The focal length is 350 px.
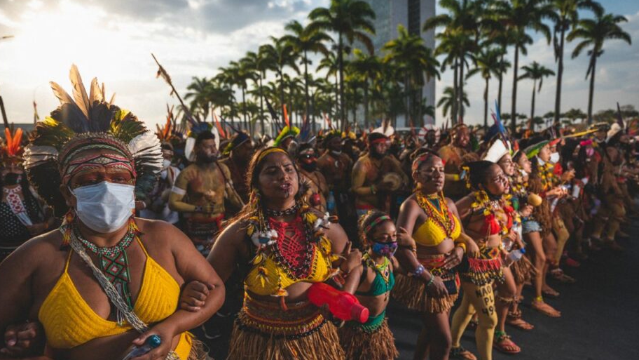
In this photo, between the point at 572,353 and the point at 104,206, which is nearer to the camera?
the point at 104,206

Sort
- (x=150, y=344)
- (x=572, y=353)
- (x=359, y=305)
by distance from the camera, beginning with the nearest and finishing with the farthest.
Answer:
(x=150, y=344), (x=359, y=305), (x=572, y=353)

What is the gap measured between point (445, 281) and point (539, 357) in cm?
161

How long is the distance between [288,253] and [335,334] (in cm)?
74

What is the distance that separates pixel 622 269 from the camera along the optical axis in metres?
6.25

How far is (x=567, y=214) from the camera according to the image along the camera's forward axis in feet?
20.0

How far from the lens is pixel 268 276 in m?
2.30

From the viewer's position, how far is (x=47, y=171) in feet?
5.65

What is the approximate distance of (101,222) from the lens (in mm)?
1551

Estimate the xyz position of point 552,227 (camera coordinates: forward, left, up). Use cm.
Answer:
(561, -378, -76)

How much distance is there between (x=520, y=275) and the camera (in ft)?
13.9

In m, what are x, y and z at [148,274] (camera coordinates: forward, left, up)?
(1.64, 0.78, -0.43)

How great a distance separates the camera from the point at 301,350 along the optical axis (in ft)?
7.69

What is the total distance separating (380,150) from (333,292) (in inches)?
169

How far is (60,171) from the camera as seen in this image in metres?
1.62

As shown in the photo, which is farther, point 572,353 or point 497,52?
point 497,52

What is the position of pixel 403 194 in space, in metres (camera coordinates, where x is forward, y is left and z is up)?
(6.30, -1.51, -0.25)

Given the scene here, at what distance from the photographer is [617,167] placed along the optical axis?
24.9ft

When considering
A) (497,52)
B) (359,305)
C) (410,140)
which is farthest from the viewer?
(497,52)

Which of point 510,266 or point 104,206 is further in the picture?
point 510,266

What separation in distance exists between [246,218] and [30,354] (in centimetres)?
128

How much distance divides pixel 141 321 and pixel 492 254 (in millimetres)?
3242

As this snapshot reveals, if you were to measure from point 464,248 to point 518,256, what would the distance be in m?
0.88
